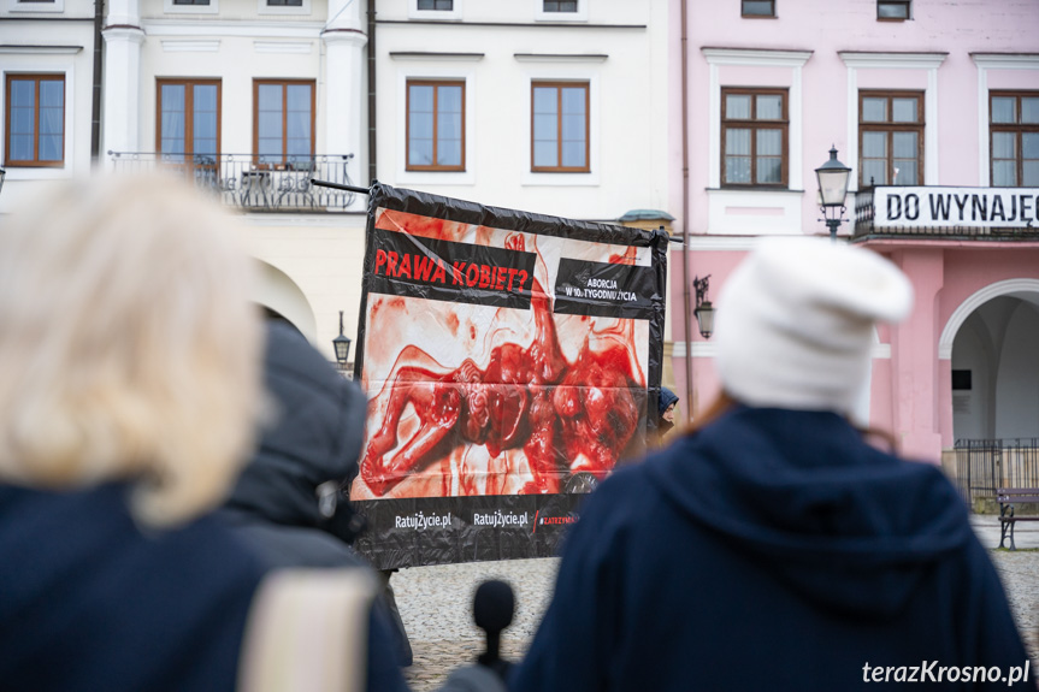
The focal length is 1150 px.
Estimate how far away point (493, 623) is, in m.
2.23
